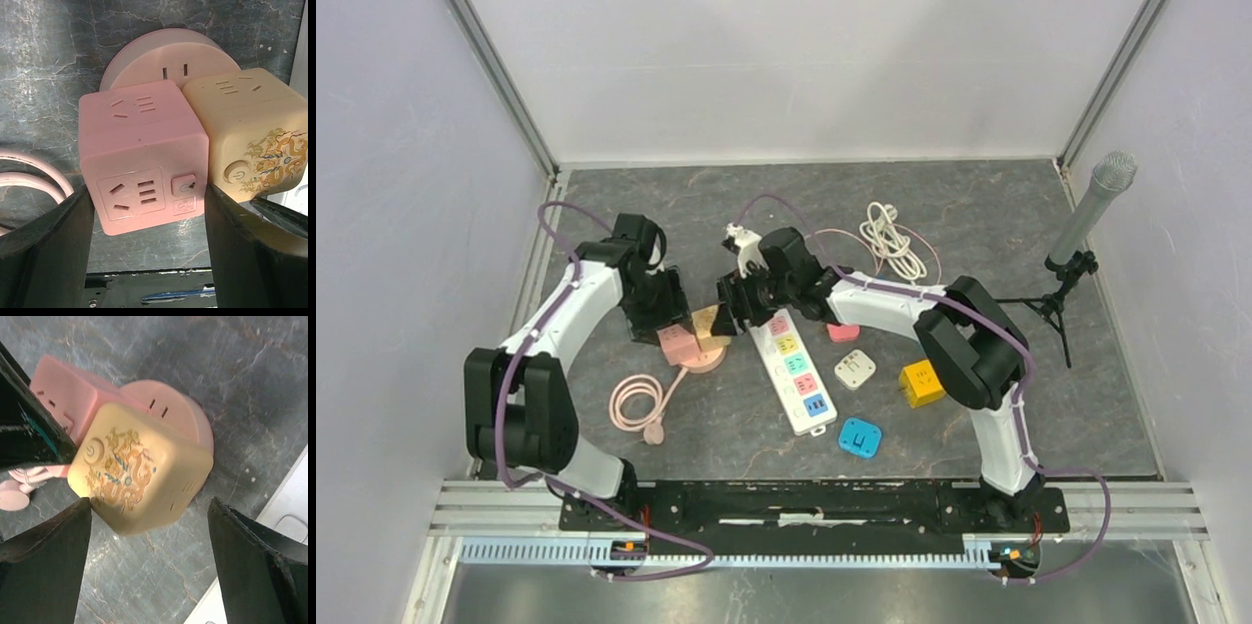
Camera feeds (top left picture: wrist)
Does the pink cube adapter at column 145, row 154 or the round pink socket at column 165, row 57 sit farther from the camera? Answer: The round pink socket
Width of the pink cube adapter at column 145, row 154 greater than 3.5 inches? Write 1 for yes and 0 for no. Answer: 0
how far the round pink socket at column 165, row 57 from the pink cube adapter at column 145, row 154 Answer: 6.6 centimetres
